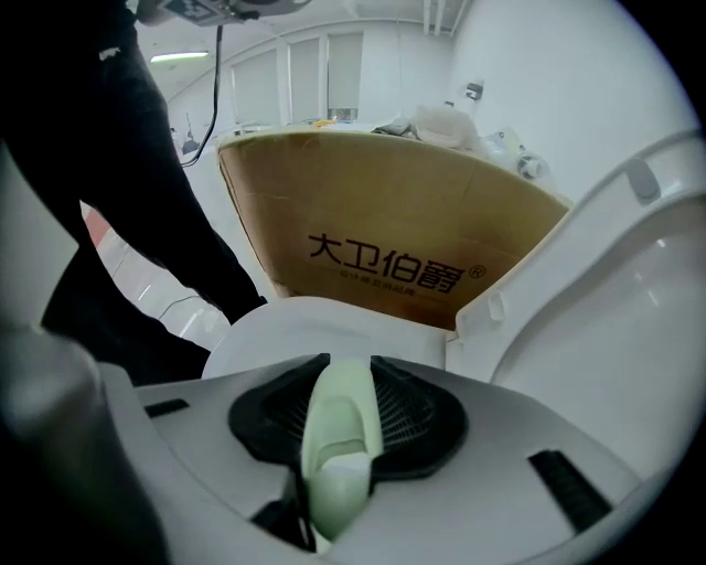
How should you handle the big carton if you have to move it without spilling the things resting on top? Clear the loose items off the top first, then support the carton from underneath and keep it level.
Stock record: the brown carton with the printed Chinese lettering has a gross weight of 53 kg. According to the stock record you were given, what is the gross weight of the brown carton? The brown carton has a gross weight of 53 kg.
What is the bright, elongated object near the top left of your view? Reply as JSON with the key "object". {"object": "ceiling light"}
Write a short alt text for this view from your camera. A fisheye view past a pale green gripper finger shows a large brown cardboard box with Chinese lettering and a person in dark trousers standing to the left.
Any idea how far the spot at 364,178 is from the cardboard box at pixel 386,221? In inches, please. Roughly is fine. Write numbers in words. Three inches.
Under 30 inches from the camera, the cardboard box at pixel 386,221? Yes.
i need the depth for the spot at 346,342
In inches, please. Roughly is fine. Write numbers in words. Eleven inches.
